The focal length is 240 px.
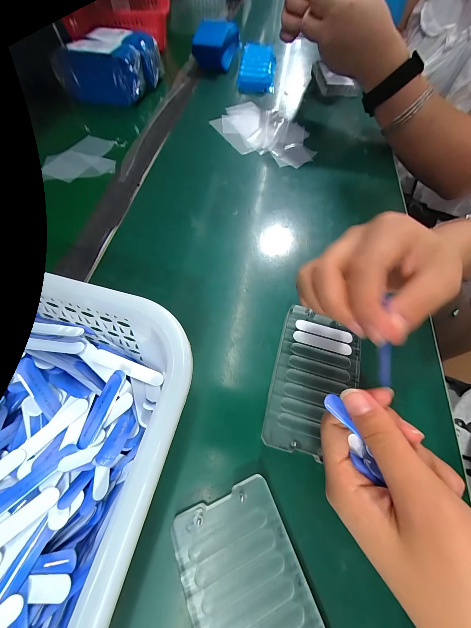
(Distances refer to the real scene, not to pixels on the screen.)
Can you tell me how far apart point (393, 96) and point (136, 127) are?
0.417 metres

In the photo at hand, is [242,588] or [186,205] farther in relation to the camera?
[186,205]

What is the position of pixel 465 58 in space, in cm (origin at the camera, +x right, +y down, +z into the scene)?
(33.9, -37.8, 35.7)

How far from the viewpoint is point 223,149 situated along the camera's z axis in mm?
363

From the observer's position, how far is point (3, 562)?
129 millimetres

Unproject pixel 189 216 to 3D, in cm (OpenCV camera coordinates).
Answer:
(-5.7, -12.1, 30.1)

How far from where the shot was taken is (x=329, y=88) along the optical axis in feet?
1.456

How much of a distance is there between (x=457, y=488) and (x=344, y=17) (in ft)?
1.607

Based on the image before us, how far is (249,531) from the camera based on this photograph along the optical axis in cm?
15.6

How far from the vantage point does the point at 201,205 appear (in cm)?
30.8

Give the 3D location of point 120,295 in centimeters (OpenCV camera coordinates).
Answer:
(-7.2, -1.1, 15.1)

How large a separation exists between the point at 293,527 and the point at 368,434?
0.097 m

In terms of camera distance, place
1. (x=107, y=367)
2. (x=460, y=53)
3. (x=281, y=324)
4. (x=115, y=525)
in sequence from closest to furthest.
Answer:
(x=115, y=525) < (x=107, y=367) < (x=281, y=324) < (x=460, y=53)

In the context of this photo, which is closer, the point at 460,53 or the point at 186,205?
the point at 186,205

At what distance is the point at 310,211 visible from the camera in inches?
12.20

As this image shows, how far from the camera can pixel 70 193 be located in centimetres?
31.6

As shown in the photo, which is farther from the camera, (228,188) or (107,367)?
(228,188)

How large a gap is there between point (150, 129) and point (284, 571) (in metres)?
0.534

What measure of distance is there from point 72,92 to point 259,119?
0.325m

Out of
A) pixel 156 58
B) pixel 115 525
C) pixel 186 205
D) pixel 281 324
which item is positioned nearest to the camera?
pixel 115 525

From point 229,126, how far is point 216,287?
0.987 ft

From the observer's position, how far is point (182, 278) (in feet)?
0.836

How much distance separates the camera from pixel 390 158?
1.180ft
